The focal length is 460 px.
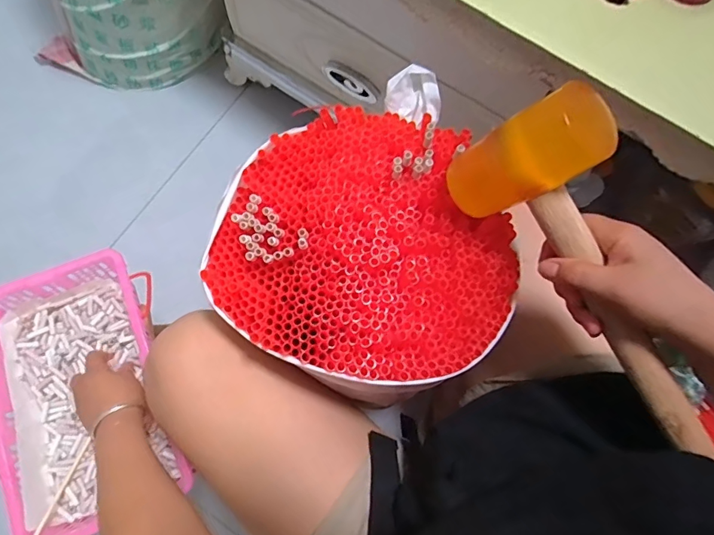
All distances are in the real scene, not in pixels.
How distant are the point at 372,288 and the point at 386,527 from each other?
0.216m

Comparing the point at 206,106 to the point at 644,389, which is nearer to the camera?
the point at 644,389

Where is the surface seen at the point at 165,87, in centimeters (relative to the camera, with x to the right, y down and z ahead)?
(-44.3, -41.0, 103.4)

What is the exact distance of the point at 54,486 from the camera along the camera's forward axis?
53.9cm

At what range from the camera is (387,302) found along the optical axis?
411 millimetres

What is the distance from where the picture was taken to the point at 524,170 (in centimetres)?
36.0

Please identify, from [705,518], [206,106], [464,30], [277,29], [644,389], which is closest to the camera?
[705,518]

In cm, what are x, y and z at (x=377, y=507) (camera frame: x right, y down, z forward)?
(1.7, 22.3, 41.5)

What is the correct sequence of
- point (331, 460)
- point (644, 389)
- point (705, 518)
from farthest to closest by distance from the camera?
point (331, 460)
point (644, 389)
point (705, 518)

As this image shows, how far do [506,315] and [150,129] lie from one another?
94.0cm

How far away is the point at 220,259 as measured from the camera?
1.425 ft

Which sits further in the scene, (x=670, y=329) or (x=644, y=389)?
(x=644, y=389)

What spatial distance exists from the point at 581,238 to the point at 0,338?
2.307ft

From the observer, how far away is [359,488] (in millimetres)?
419

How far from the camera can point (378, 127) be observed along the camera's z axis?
0.445 metres

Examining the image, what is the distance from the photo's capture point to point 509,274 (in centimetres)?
42.2

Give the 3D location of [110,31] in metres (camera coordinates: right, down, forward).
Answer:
(-0.477, -0.454, 0.866)

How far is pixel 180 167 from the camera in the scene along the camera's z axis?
1039 mm

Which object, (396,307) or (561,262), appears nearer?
(561,262)

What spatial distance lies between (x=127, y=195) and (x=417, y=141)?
2.695 ft

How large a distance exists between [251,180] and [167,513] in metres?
0.313

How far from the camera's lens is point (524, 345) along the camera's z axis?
52.6 centimetres

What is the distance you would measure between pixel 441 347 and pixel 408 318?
0.123 feet
